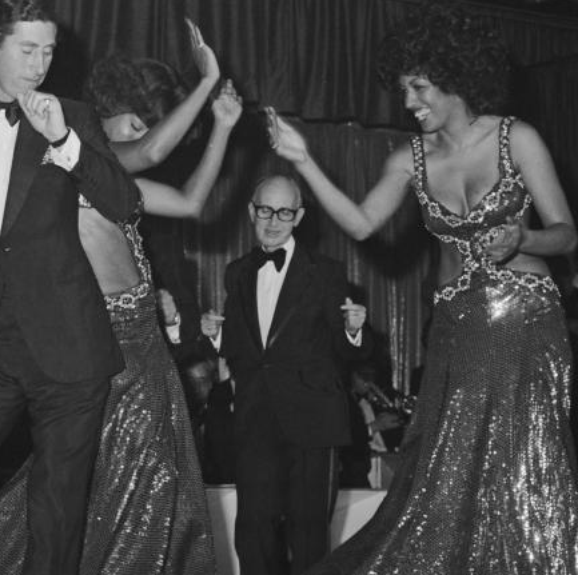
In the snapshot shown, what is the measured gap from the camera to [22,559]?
173 inches

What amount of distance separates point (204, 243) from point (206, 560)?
233 inches

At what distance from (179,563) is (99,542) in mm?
285

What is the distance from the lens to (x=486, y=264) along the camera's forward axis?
14.9ft

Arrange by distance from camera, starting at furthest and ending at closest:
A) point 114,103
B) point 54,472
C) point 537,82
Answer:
1. point 537,82
2. point 114,103
3. point 54,472

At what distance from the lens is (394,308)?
37.1 feet

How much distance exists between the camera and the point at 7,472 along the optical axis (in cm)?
721

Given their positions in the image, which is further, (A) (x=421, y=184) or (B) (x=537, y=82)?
(B) (x=537, y=82)

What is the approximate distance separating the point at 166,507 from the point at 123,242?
2.62 ft

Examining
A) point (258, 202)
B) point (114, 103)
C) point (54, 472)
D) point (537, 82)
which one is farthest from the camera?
point (537, 82)

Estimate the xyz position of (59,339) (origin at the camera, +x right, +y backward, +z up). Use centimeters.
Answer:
(-59, -399, -13)

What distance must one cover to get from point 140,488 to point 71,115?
3.77 ft

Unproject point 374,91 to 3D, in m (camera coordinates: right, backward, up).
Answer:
(0.53, -9.86, 1.23)

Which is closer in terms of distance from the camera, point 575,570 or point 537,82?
point 575,570

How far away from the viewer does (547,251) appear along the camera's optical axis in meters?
4.44

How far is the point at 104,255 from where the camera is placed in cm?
456

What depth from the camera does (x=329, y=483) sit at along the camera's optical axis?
6352 millimetres

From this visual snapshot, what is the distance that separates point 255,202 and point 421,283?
5152mm

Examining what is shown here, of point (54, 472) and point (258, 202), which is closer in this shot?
point (54, 472)

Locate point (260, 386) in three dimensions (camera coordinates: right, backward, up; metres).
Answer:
(-0.12, -6.35, -0.40)

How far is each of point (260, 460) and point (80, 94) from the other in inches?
122

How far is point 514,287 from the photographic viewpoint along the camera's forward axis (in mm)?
4545

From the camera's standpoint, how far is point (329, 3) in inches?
387
